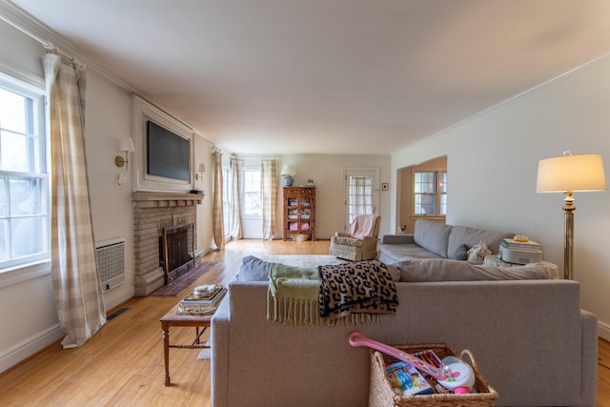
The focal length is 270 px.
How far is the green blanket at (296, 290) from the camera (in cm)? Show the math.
Opposite edges: (293, 266), (293, 324)
Real size ≈ 30.6 cm
Size in pixels = 324 - 266 = 58 px
Depth = focal length * real size / size in pixels = 270 * 30.6 / 58 = 142.4 cm
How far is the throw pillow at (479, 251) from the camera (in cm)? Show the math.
Opposite edges: (467, 260), (487, 246)
Real size ≈ 25.4 cm
Size in pixels = sqrt((487 - 467)^2 + (260 - 246)^2) = 24 px
Depth = focal length * real size / size in pixels = 270 * 25.4 / 24 = 285.8 cm
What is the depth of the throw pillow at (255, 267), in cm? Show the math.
Opposite edges: (239, 268), (269, 268)
Real size ≈ 18.0 cm
Size in pixels = 269 - 239 = 30 px
Depth = focal length * real size / size in pixels = 270 * 18.0 / 30 = 162.0 cm
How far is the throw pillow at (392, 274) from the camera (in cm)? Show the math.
Opposite edges: (391, 264), (398, 282)
Real size ≈ 10.9 cm
Size in pixels = sqrt((398 - 391)^2 + (282 - 264)^2) = 19 px
Depth = focal length * real size / size in pixels = 270 * 10.9 / 19 = 154.9 cm
